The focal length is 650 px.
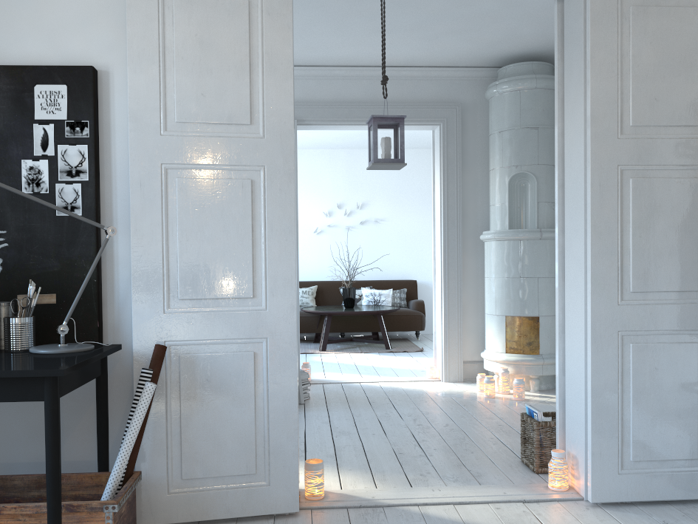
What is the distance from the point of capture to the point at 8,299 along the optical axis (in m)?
2.69

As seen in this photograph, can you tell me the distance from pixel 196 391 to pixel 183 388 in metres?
0.05

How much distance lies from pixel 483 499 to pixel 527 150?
131 inches

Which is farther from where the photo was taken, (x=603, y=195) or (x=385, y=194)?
(x=385, y=194)

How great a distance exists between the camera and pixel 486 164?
19.7ft

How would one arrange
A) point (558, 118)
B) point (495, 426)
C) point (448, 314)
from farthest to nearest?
point (448, 314), point (495, 426), point (558, 118)

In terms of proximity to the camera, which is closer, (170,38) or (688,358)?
(170,38)

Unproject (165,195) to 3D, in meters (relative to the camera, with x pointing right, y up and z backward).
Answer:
(-0.74, 0.27, -2.65)

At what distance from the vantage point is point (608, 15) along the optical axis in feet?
9.37

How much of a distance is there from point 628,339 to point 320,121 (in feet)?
12.0

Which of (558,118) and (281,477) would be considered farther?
(558,118)

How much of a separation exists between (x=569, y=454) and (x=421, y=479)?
2.37ft

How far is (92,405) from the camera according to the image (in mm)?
2772

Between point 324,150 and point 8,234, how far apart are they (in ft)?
24.3

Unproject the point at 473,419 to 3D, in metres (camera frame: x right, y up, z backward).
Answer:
(0.85, -1.08, -4.48)

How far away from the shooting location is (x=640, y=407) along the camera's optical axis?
286 cm

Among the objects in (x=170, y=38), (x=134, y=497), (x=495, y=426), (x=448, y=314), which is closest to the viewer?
(x=134, y=497)

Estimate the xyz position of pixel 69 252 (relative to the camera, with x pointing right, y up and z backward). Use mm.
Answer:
(-1161, 40, -2710)

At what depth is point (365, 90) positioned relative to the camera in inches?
233

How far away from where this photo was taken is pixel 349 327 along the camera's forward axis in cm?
889

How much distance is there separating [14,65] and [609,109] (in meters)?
2.51

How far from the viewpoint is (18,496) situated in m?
2.45

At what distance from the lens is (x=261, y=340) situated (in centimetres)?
273
